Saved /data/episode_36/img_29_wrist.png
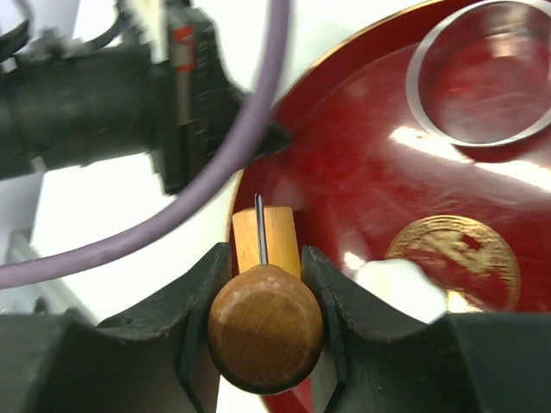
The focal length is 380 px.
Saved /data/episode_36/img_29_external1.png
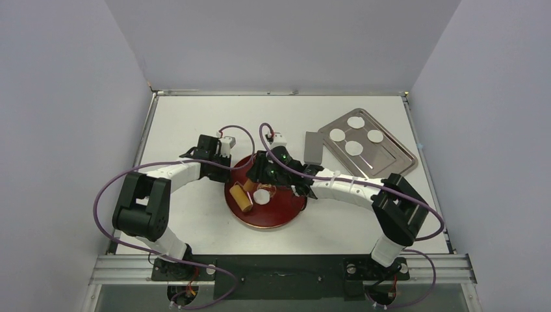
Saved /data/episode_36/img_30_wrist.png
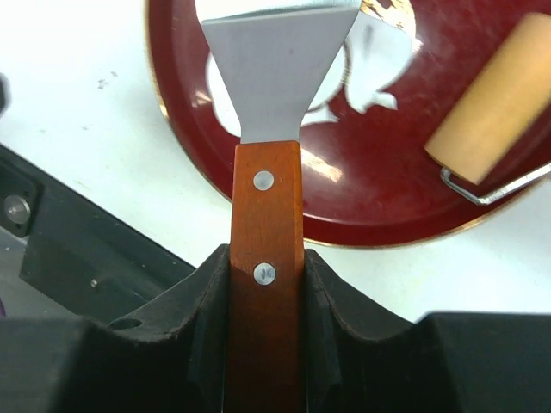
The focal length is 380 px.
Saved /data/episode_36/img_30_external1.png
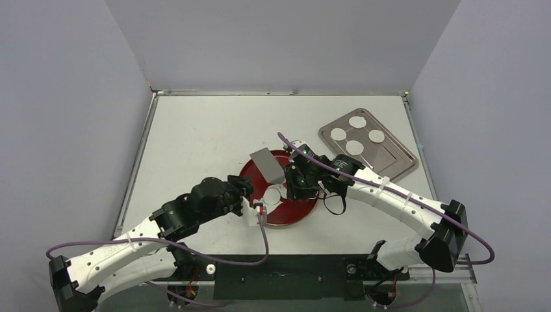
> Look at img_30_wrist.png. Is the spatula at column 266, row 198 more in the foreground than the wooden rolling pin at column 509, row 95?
yep
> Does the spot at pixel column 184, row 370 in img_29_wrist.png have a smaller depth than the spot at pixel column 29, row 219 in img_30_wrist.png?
yep
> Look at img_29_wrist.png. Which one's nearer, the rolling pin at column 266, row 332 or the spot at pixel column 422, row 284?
the rolling pin at column 266, row 332
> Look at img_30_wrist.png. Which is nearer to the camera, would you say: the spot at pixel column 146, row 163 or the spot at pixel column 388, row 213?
the spot at pixel column 388, row 213
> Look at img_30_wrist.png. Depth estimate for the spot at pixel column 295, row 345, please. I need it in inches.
4.2 inches
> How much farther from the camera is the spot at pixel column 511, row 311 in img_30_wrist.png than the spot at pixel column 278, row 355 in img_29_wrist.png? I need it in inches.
8.1 inches
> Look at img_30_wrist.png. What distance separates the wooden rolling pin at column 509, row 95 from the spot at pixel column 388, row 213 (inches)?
4.4 inches
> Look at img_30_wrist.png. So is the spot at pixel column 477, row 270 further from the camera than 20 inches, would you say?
nope
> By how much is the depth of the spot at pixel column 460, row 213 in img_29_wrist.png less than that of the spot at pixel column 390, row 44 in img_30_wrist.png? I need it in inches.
1.5 inches
